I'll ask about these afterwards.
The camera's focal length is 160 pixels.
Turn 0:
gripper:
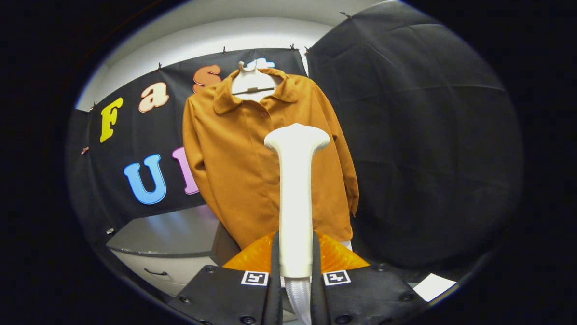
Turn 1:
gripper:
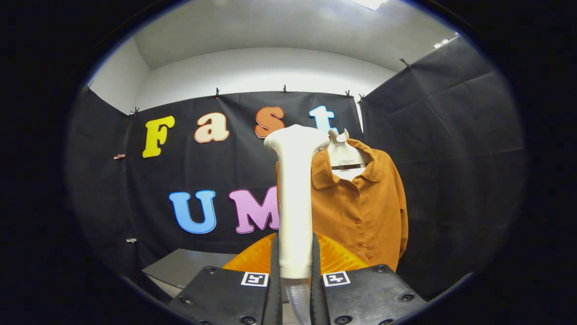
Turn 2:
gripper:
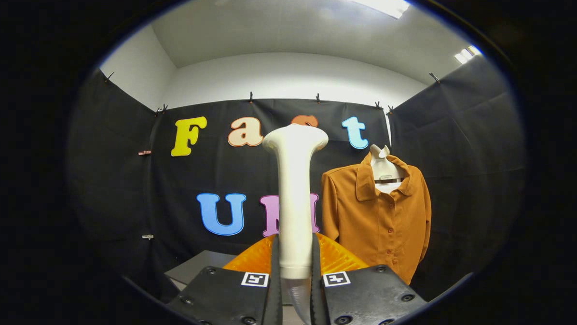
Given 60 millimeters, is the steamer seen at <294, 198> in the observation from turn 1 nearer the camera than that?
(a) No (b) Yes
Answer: (a)
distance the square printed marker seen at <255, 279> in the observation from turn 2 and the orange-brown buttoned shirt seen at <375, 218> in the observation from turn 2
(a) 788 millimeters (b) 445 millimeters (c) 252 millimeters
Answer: (b)
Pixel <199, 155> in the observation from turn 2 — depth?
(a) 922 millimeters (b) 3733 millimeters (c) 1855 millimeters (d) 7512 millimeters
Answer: (a)
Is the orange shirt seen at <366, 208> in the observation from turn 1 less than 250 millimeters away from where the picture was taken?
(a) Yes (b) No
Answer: (b)
